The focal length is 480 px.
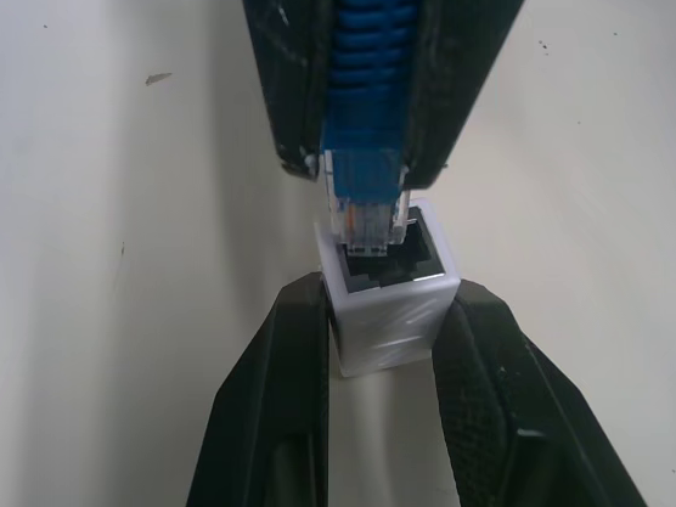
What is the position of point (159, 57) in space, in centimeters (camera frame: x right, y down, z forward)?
(-5.0, -5.5, 13.3)

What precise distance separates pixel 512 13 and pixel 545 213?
0.08 metres

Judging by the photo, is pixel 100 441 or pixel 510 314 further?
pixel 100 441

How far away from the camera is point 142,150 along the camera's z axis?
12.3 cm

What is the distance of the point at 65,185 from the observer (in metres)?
0.12

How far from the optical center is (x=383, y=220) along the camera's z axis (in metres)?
0.07

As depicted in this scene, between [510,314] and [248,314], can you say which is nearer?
[510,314]

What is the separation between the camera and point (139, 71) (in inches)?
5.17

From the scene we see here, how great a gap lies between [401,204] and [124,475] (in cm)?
7.8

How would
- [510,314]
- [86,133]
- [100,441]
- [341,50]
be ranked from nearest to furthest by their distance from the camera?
[341,50] < [510,314] < [100,441] < [86,133]

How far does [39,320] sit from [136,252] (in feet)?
0.08

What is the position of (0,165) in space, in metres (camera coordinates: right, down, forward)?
(-0.085, -0.022, 0.120)

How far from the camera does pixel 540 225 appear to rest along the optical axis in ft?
0.38

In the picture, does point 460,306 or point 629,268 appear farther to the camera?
point 629,268

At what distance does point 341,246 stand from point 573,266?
0.06m

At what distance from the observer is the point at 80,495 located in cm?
9.5

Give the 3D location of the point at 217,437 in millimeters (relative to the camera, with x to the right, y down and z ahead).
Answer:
(-15, 23, 61)

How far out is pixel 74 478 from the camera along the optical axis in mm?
96

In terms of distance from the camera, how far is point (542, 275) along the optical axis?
112 mm

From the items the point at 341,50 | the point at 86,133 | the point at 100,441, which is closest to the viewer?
the point at 341,50

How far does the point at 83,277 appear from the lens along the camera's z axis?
11.0cm

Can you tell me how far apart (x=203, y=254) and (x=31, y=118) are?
62 mm

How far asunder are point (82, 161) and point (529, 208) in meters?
0.11
